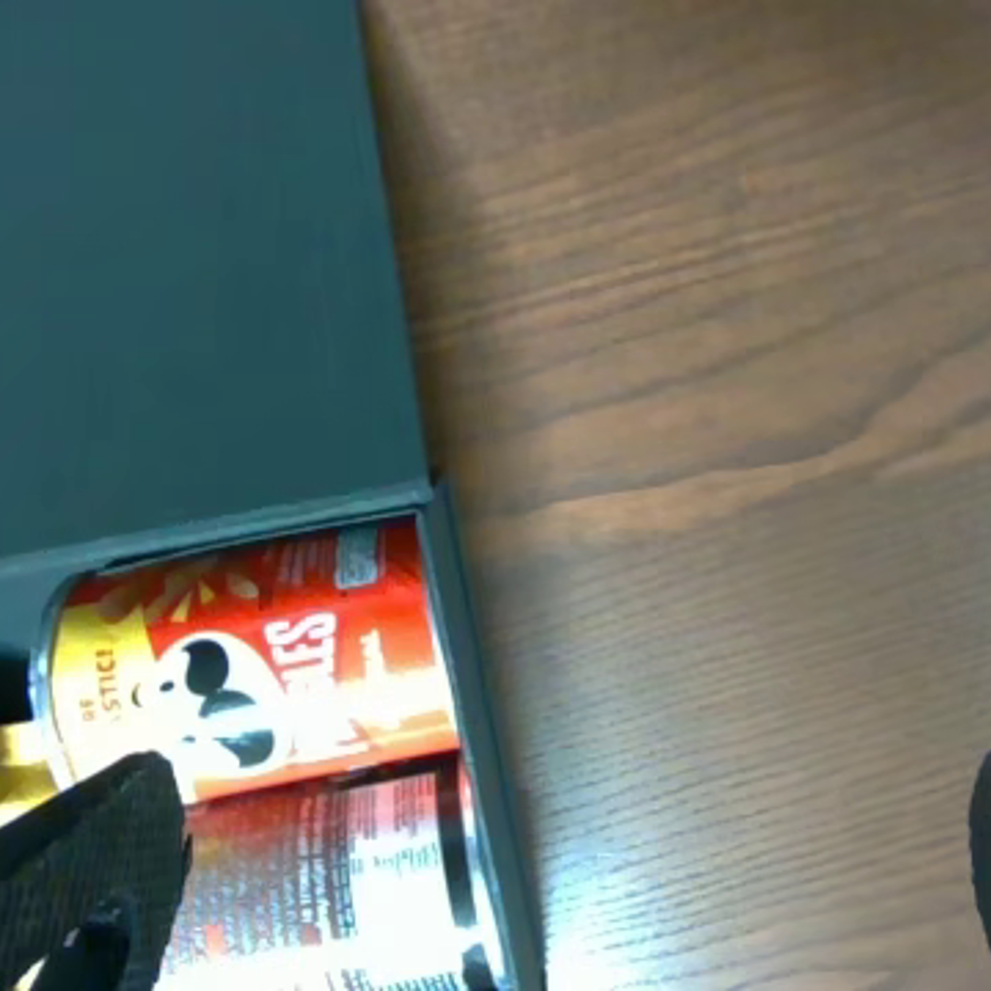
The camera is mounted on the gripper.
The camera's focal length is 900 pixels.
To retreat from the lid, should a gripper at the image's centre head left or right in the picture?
right
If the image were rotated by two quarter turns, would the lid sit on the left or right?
right
